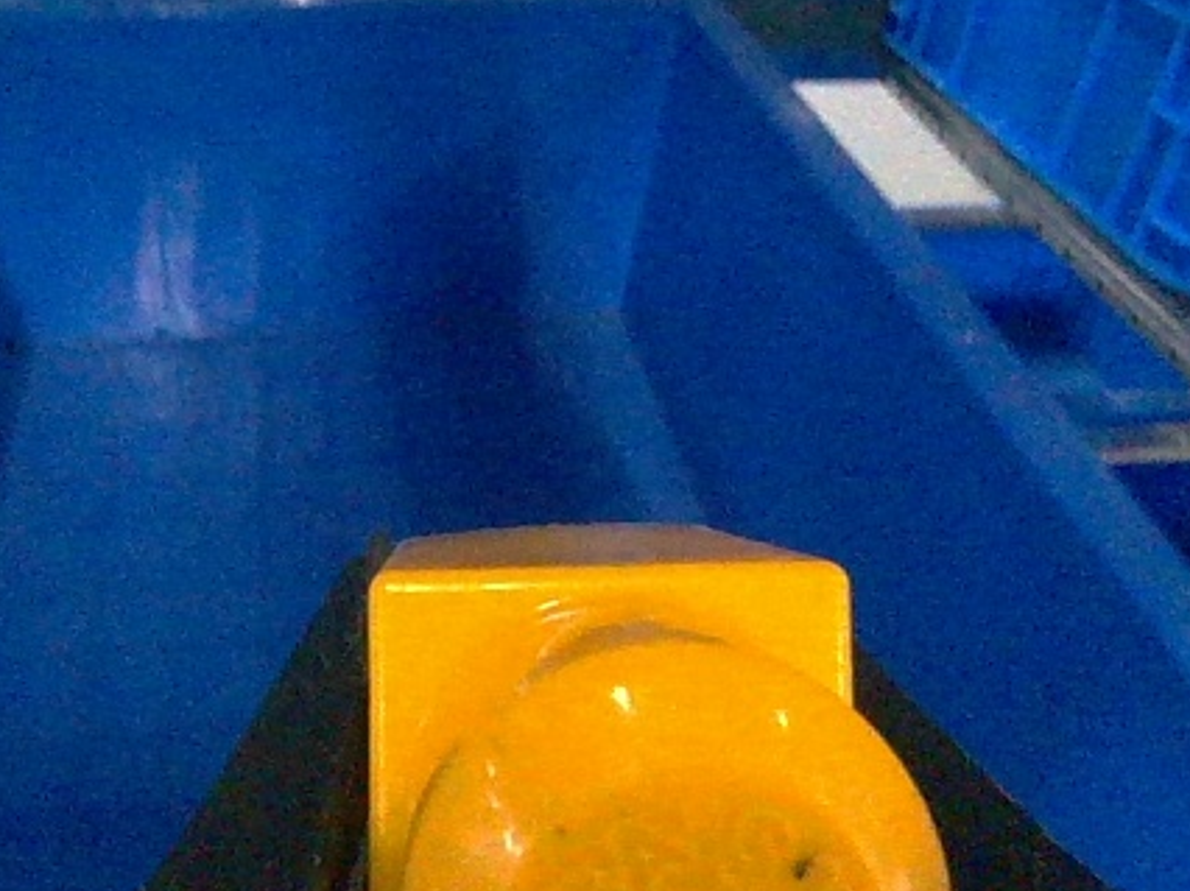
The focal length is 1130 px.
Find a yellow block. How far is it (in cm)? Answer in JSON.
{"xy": [613, 730], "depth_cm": 6.3}
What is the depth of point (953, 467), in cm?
29.9
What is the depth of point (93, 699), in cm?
40.9
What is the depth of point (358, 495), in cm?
48.7
